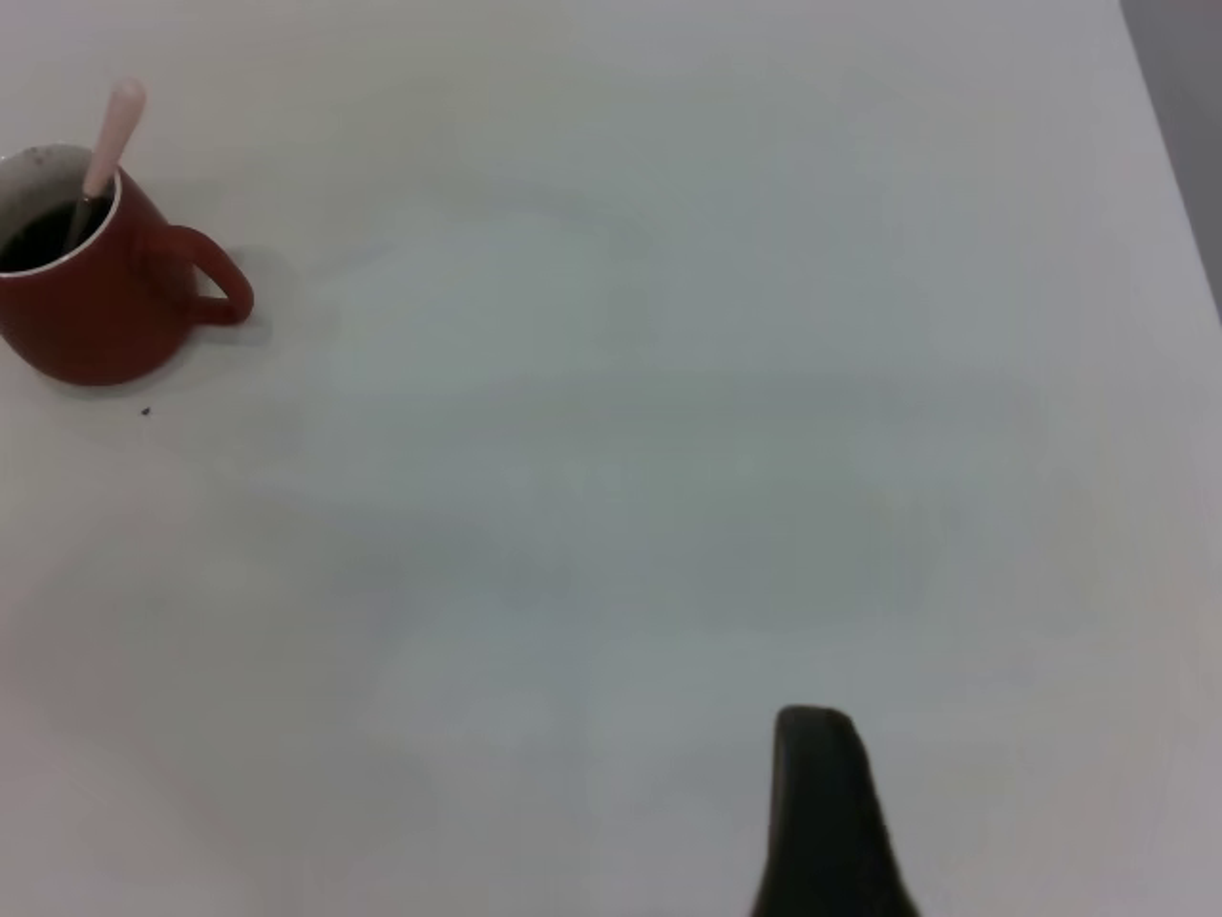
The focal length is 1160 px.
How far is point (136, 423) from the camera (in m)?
0.566
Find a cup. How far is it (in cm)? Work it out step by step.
Position in the image: (84, 306)
Edges: (126, 174), (126, 381)
Size in pixels = 381 - 174 = 207 px
Actual size ≈ 10.1 cm
Depth = focal length × actual size / size in pixels = 1160 × 10.1 / 207 = 56.6 cm
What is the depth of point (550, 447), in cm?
54.9
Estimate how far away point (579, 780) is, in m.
0.471
